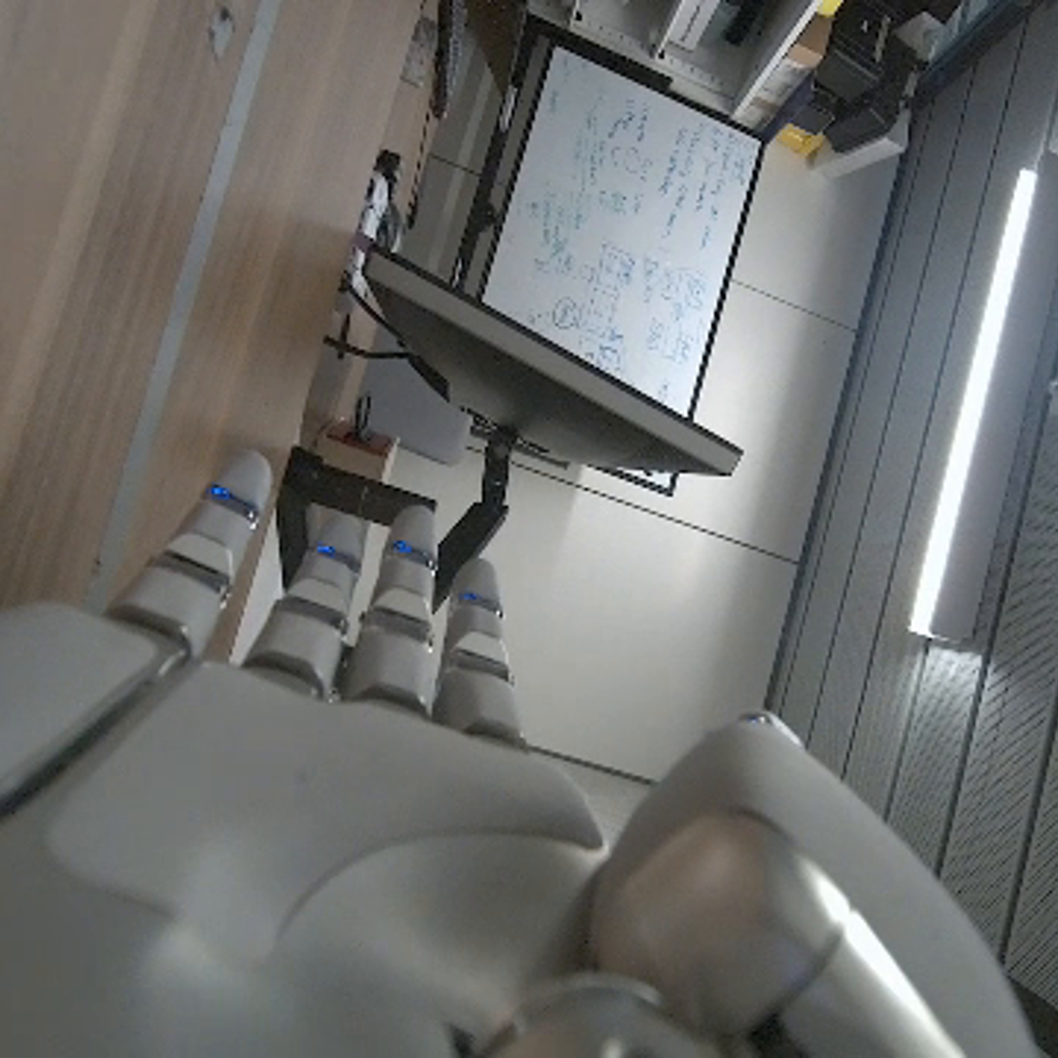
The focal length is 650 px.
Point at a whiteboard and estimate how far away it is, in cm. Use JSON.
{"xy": [630, 195], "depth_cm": 212.7}
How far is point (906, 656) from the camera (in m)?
1.887
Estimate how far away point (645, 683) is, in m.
2.403
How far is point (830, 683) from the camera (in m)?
2.157
